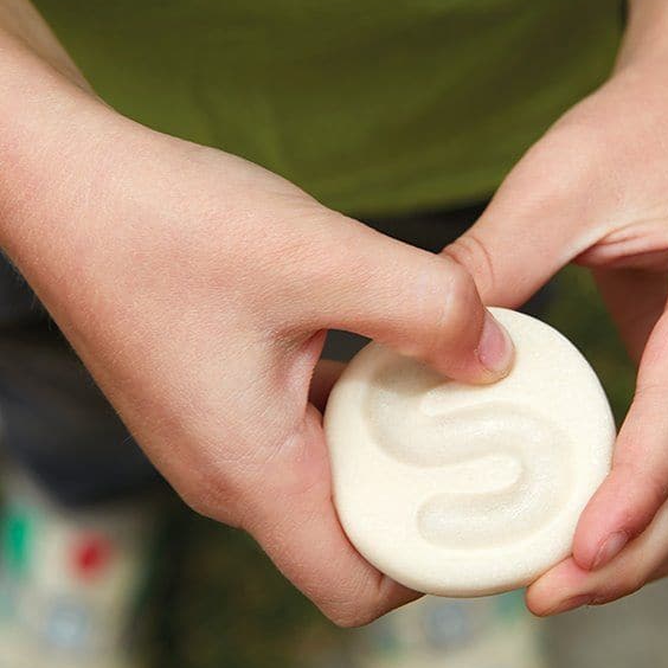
Input: Before I pick it up, is the white worry stone wider than 1.6 inches?
Output: Yes.
Input: Say the depth of the white worry stone.
Output: About 15.0 inches.
